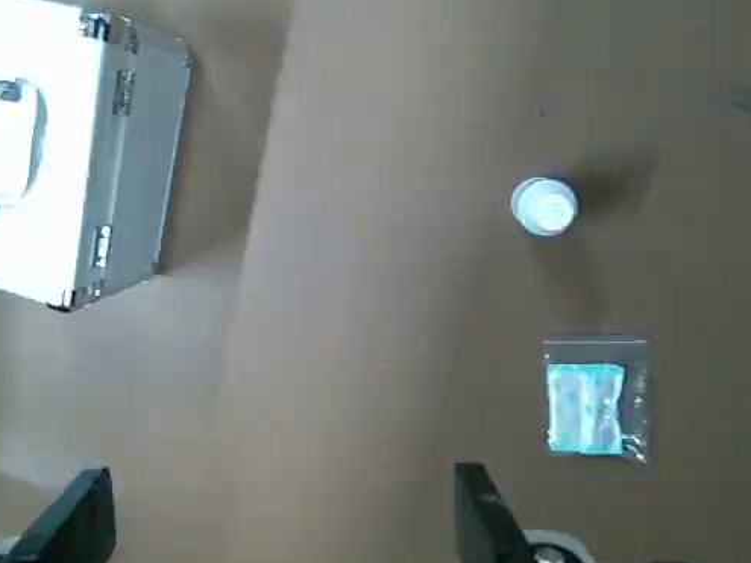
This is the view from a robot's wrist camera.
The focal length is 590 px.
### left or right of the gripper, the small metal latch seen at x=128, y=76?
Left.

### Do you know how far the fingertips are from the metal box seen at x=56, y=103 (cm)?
41.1 cm.

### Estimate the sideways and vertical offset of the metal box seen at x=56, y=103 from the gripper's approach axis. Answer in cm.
Left 20.2 cm and up 14.6 cm.

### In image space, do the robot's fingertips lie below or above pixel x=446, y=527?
Above.

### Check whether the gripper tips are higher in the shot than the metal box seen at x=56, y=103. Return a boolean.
False.

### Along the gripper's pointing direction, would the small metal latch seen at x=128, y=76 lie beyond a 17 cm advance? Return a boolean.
True

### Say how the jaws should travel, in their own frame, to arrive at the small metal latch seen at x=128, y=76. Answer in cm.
Left 15.3 cm, up 17.2 cm and forward 35.2 cm.

